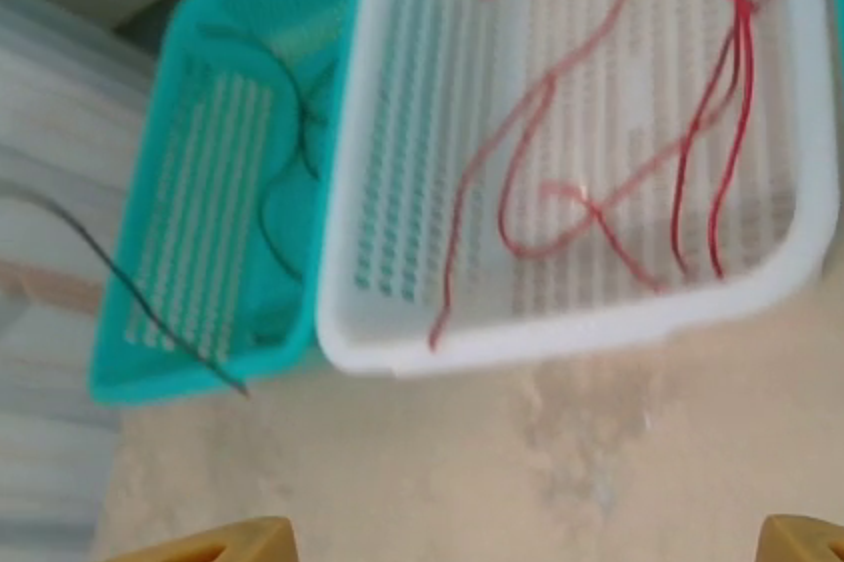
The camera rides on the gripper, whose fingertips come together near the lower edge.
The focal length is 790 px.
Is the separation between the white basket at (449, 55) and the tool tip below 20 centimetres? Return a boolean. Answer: False
